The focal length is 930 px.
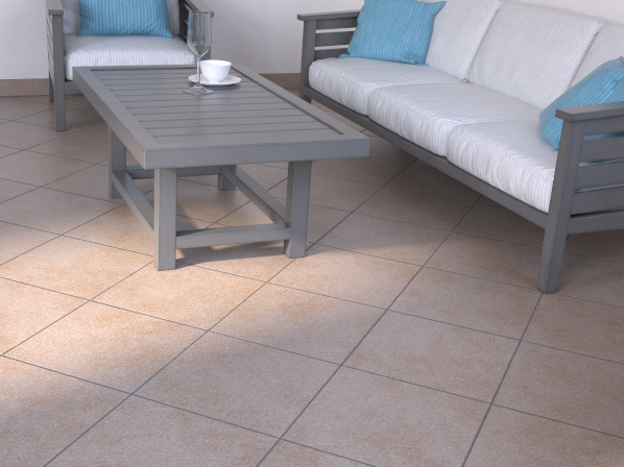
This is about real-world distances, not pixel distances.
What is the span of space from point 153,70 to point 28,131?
110 centimetres

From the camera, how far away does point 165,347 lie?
2492 millimetres

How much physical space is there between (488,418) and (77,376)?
1025mm

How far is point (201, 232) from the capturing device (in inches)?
119

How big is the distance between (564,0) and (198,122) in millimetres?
1945

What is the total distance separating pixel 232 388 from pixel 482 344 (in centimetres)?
76

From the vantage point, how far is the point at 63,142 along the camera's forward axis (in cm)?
435

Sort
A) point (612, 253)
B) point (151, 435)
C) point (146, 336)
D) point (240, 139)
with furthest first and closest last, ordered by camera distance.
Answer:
point (612, 253) → point (240, 139) → point (146, 336) → point (151, 435)

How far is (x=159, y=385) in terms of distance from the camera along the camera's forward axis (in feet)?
7.56

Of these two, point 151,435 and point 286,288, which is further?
point 286,288

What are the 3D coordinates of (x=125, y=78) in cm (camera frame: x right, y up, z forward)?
(-72, 60, 352)

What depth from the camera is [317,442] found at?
2119 mm

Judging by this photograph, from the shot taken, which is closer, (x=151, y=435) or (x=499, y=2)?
(x=151, y=435)

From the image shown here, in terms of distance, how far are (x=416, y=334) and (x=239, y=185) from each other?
119 cm

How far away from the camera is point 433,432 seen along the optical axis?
2.20m

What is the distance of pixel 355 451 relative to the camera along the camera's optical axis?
209 centimetres

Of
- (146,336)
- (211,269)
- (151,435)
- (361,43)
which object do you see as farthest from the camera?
(361,43)

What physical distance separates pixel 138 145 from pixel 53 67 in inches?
78.3

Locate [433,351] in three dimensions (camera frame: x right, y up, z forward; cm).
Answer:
(34, -33, 258)

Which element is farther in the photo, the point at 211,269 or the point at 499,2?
the point at 499,2

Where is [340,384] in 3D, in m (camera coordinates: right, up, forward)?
(0.07, -0.39, 2.38)

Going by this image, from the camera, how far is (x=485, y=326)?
9.05 feet

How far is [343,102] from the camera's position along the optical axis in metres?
4.28
